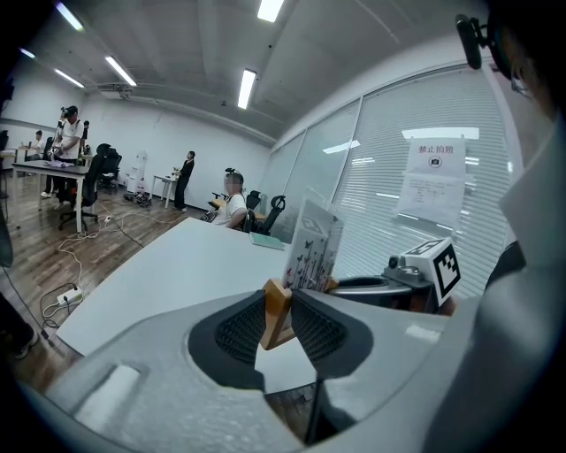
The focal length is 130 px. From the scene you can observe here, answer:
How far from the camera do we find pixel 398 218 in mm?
573

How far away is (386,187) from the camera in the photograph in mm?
666

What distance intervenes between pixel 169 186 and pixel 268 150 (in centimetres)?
309.9

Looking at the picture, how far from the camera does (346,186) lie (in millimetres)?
961

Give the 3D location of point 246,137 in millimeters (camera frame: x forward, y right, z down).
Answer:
(3608, -1071, -2663)

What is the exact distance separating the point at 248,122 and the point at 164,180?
274.6 cm

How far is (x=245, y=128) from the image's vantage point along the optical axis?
3.188 metres

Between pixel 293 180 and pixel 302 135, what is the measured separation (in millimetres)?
910

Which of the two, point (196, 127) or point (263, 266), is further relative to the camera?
point (196, 127)

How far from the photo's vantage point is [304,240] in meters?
0.117

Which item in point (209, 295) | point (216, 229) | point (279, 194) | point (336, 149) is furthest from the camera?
point (279, 194)

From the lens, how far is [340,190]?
1.004 metres

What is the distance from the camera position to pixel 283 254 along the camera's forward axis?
917mm

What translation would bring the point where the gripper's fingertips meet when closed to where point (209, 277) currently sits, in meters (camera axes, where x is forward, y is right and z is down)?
(0.324, -0.271, 0.140)

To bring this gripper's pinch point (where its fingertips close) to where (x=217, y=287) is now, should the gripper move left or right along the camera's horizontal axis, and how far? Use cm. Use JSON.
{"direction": "left", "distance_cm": 22.6}

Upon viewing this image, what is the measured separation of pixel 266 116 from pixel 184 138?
8.032 feet

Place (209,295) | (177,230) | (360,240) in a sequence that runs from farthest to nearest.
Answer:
(360,240) → (177,230) → (209,295)

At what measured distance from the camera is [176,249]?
1.620ft

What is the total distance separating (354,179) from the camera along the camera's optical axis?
35.48 inches

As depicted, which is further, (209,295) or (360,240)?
(360,240)

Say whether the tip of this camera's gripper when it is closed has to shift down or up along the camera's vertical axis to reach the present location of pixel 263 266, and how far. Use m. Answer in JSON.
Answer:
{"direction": "down", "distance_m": 0.164}

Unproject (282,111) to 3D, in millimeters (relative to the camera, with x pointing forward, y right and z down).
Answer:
(3005, 34, -3063)

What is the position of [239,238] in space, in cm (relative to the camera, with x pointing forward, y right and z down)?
(89.9, -29.2, 9.7)

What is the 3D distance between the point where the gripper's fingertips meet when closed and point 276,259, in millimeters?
704

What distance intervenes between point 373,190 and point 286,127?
323.3 centimetres

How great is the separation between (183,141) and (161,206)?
1998 mm

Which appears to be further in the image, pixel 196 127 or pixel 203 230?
pixel 196 127
